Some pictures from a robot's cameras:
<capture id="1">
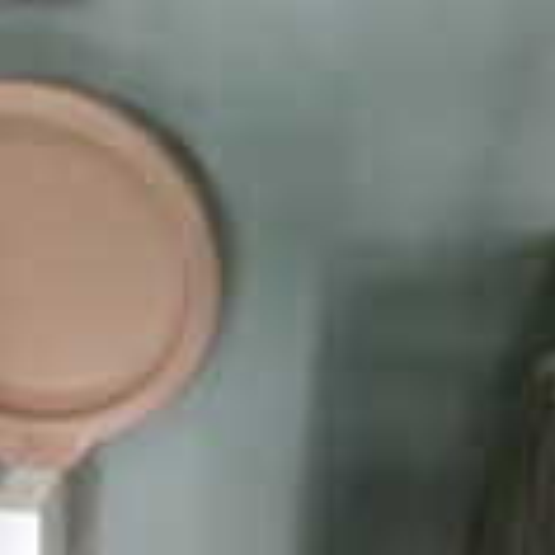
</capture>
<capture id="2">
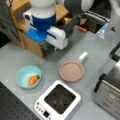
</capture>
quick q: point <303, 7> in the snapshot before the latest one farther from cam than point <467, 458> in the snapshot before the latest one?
No.
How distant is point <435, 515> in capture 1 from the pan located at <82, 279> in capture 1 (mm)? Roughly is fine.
Approx. 176 mm.
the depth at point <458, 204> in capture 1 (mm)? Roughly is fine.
Approx. 260 mm.
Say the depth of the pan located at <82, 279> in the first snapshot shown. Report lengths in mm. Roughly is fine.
Approx. 264 mm.
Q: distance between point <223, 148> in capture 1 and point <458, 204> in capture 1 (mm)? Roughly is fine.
Approx. 88 mm.
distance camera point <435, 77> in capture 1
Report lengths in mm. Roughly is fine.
Approx. 247 mm.
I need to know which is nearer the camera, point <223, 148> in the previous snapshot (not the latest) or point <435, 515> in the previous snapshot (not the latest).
Point <223, 148> in the previous snapshot (not the latest).
